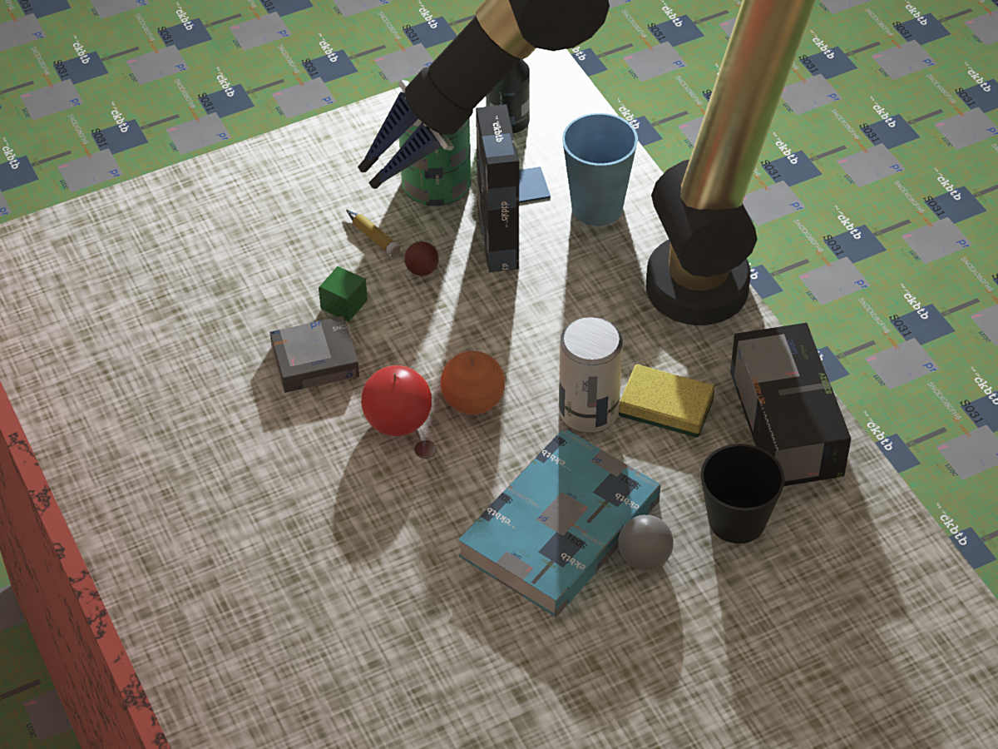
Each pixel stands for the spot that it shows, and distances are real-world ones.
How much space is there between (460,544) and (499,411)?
0.601 ft

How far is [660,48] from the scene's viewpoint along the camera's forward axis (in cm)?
381.0

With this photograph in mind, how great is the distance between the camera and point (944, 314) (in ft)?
11.18

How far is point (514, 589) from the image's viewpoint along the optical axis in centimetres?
224.4

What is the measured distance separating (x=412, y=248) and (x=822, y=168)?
1.29m

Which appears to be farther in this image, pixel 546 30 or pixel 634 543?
pixel 634 543

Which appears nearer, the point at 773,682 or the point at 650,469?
the point at 773,682

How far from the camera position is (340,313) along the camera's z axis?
2.48 meters

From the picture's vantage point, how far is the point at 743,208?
239.3 centimetres

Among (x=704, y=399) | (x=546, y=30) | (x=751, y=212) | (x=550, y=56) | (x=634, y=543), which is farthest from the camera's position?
(x=751, y=212)

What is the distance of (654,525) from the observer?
7.307 ft

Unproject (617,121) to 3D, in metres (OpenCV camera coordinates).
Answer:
(0.137, -0.293, 2.536)

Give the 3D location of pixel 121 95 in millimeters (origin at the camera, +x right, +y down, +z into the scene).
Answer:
(-645, -477, 3743)

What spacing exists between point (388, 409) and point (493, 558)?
0.21 meters

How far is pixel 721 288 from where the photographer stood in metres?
2.46

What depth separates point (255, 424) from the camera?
94.03 inches

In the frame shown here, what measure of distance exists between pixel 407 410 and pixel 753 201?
1.38 m
